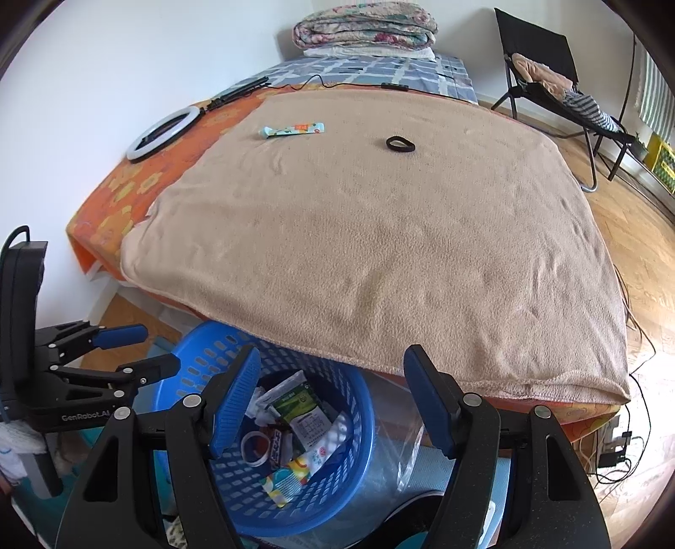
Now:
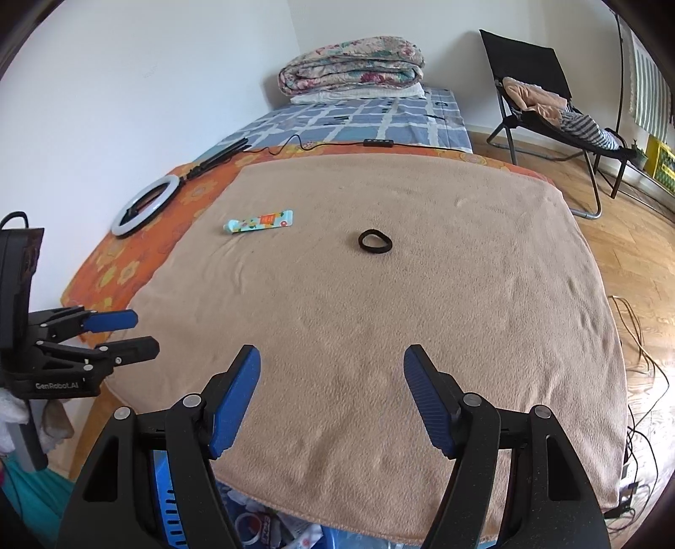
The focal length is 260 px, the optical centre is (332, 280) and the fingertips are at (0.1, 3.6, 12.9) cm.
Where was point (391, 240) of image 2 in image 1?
[414, 145]
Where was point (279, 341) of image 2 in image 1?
[322, 203]
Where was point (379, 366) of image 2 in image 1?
[414, 221]
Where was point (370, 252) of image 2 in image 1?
[396, 151]
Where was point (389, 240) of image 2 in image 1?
[412, 144]
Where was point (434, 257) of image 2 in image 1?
[450, 160]
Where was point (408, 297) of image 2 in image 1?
[431, 180]
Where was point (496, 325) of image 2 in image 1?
[505, 210]
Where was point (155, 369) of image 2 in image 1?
[186, 241]
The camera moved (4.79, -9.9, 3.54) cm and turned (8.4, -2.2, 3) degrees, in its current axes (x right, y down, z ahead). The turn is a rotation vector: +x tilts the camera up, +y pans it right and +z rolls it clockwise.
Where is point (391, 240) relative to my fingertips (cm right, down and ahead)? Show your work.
Match in image 1: (414, 145)
Lens distortion: too large to triangulate
Depth ~ 29.4 cm
Right of the camera ~ 6.9 cm
Down from the camera ~ -4.6 cm
From the fingertips = (right, down, depth) - fingertips = (6.9, -4.6, 29.4) - (0.1, 3.6, 12.9) = (6.8, -8.2, 16.5) cm
Between the fingers? no
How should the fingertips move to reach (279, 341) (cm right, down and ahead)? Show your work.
Match in image 1: (322, 203)
Lens distortion: small
Corrected for the turn = (322, 203) rotated by (-8.4, 2.2, -3) degrees = (329, 243)
Disparity in y = 243 - 341 = -98 px
Pixels from centre = 243 - 280 = -37 px
Depth = (focal length * move down - pixels from centre * move ahead) / disparity = (260 * (-9.9) - (-37) * 3.54) / (-98) = (-2574 - (-130.98)) / (-98) = -2443.02 / (-98) = 24.9 cm
Right of the camera = (x - centre x) * depth / focal length = (279 - 332) * 24.9 / 260 = -5.1 cm
Down from the camera = (y - centre y) * depth / focal length = (341 - 280) * 24.9 / 260 = 5.8 cm
From the fingertips = (right, down, depth) - fingertips = (-5.1, 5.8, 24.9) - (0.1, 3.6, 12.9) = (-5.2, 2.2, 12.0) cm
Between the fingers? no
